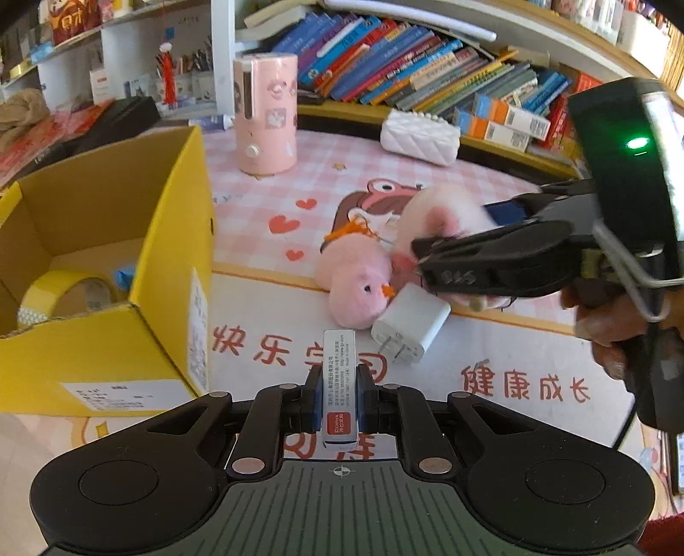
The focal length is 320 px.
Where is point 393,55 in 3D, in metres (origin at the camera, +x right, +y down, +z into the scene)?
(0.091, -0.438, 0.457)

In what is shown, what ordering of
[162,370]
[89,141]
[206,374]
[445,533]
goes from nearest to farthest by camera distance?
[445,533], [162,370], [206,374], [89,141]

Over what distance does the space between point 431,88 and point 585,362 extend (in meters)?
0.526

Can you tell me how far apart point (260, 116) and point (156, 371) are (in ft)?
1.044

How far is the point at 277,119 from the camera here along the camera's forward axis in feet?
1.132

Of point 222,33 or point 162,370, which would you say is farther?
point 222,33

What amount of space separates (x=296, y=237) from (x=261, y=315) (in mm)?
102

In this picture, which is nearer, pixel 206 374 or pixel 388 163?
pixel 206 374

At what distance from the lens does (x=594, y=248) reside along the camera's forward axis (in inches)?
4.25

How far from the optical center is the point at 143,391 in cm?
15.6

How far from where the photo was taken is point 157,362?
13.8 centimetres

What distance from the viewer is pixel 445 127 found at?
0.443 meters

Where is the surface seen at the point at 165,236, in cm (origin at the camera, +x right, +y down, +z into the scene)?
(-9.7, -3.2, 15.2)

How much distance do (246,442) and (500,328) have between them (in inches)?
10.05

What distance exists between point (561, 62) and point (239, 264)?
0.802m

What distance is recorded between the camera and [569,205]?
13.5cm

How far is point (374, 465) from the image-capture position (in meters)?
0.060

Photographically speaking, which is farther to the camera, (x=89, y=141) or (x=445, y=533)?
(x=89, y=141)

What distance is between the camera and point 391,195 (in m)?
0.389

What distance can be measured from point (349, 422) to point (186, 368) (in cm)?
10.3

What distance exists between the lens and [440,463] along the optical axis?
59mm

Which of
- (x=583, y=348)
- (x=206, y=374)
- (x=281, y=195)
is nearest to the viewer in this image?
(x=206, y=374)

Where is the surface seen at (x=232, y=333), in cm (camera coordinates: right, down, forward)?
(-8.7, 3.0, 23.7)
